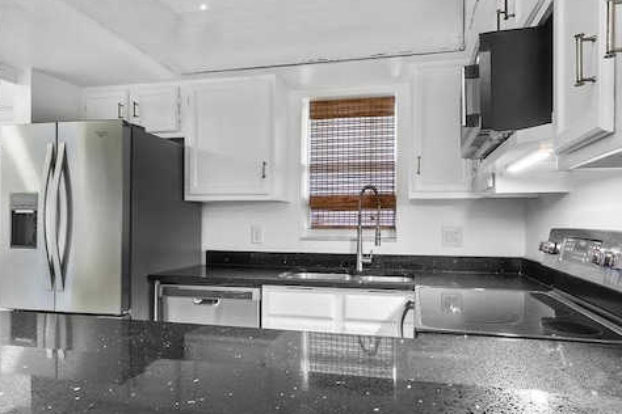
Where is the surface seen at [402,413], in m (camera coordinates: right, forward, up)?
(0.11, 0.49, -0.24)

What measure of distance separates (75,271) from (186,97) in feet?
4.45

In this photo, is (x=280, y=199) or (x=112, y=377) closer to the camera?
(x=112, y=377)

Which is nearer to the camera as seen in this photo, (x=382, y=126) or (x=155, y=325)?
(x=155, y=325)

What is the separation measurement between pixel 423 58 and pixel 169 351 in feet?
7.75

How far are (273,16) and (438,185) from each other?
159cm

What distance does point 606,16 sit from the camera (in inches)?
33.7

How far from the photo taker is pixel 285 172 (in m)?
3.09

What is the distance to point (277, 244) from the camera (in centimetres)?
323

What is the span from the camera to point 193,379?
622 mm

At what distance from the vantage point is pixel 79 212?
254 cm

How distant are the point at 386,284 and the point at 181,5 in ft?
7.37

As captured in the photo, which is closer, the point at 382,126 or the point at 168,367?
the point at 168,367

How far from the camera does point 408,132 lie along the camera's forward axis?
2.99m

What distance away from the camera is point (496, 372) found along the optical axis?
820 mm

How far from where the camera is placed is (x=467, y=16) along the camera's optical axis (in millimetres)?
2430

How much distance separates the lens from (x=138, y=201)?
8.49ft

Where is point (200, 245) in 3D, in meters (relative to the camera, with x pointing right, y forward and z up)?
(-0.84, 3.33, -0.30)

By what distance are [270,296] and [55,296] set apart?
4.09 ft

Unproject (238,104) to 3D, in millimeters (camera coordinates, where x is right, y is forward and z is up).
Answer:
(-487, 2982, 690)

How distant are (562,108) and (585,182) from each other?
2.78ft

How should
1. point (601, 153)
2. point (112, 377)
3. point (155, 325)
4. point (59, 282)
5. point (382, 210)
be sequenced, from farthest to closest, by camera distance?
point (382, 210) > point (59, 282) > point (155, 325) > point (601, 153) > point (112, 377)

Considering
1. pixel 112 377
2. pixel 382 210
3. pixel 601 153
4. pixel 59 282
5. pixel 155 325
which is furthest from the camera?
pixel 382 210
